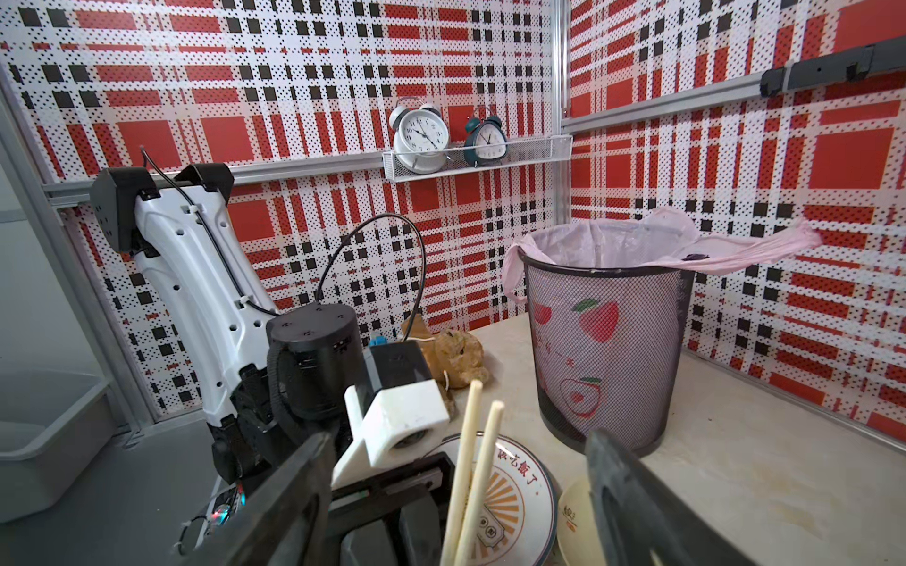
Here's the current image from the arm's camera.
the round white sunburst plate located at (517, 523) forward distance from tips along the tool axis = 0.151 m
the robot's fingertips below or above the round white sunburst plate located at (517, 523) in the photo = Above
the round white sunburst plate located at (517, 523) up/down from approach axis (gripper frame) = Down by 0.318 m
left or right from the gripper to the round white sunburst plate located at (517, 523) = Right
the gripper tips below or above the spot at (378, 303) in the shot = Below
